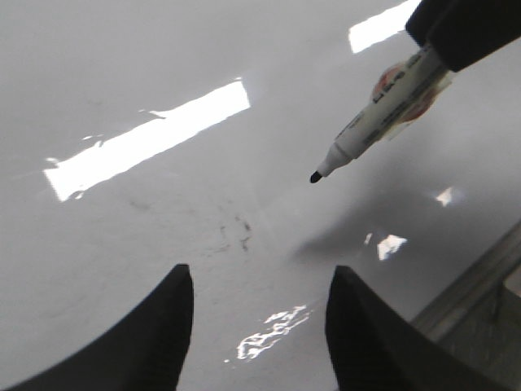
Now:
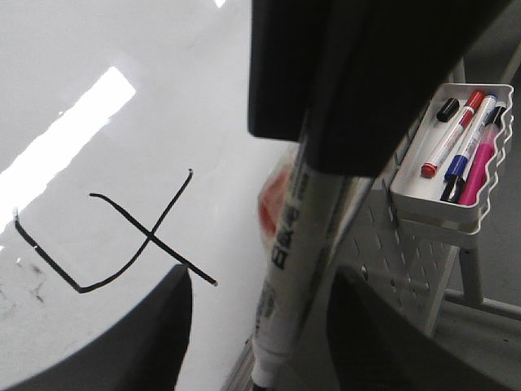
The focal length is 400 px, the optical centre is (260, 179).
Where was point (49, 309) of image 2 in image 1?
[245, 259]
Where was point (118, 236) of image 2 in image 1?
[302, 226]
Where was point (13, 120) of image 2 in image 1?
[255, 114]
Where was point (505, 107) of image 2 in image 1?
out of view
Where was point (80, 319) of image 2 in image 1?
[263, 276]
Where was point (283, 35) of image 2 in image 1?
moved
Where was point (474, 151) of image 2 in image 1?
out of view
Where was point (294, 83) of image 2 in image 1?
moved
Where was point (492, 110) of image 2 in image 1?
out of view
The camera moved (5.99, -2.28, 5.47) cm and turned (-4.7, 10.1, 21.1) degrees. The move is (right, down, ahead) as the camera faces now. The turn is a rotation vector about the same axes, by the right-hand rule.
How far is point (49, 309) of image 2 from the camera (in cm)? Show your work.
Same point in image 1: (245, 259)
Lens distortion: small
Corrected for the turn = (245, 259) rotated by (4.7, -10.1, -21.1) degrees = (200, 240)
Parallax in x = 200 - 49 = 151 px
Pixels from centre = 200 - 260 = -60 px
Depth = (focal length · move right - pixels from centre · move ahead) / parallax = (400 · 5.99 - (-60) · 5.47) / 151 = (2396 - (-328.2)) / 151 = 2724.2 / 151 = 18.0 cm
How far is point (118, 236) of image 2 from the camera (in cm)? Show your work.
Same point in image 1: (302, 226)
Lens distortion: small
Corrected for the turn = (302, 226) rotated by (4.7, -10.1, -21.1) degrees = (241, 188)
Parallax in x = 241 - 118 = 123 px
Pixels from centre = 241 - 260 = -19 px
Depth = (focal length · move right - pixels from centre · move ahead) / parallax = (400 · 5.99 - (-19) · 5.47) / 123 = (2396 - (-103.93)) / 123 = 2499.93 / 123 = 20.3 cm
